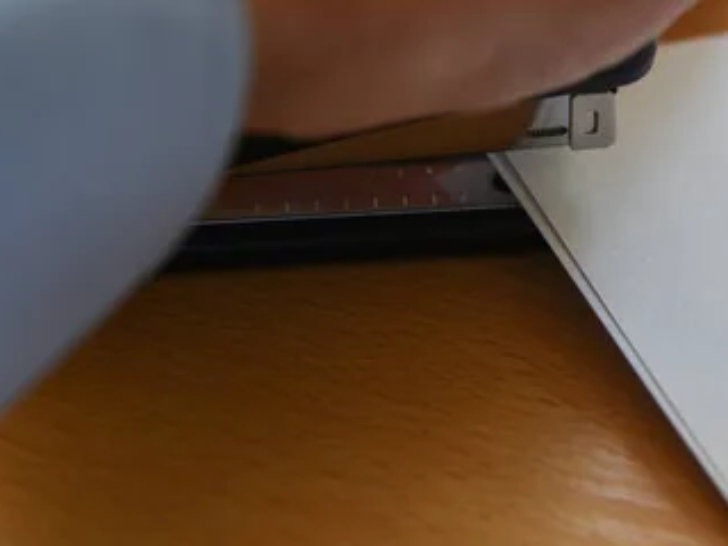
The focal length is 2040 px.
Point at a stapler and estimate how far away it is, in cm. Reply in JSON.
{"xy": [396, 185], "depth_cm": 33.5}
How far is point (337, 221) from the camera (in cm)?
33.3
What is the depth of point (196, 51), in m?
0.248
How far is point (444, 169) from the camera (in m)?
0.337
